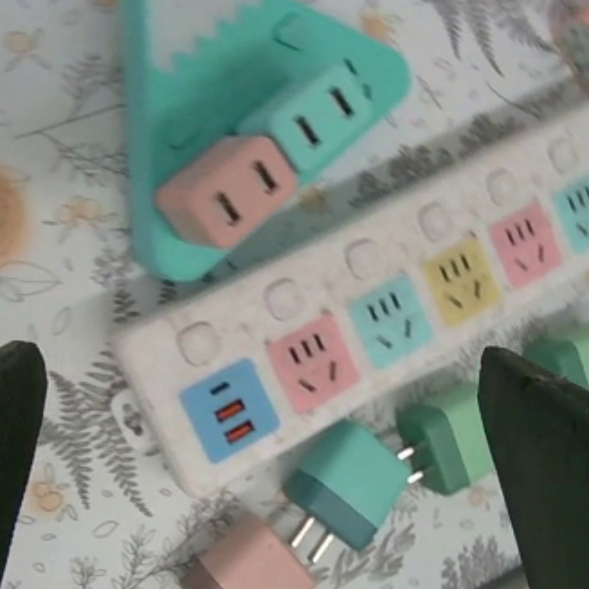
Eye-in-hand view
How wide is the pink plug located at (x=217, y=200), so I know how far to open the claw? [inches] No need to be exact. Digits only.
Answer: 2
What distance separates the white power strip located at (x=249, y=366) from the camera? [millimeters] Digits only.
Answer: 298
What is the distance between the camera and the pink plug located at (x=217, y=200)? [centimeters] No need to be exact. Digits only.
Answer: 25
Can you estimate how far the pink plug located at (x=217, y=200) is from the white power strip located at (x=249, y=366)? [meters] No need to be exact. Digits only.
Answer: 0.08
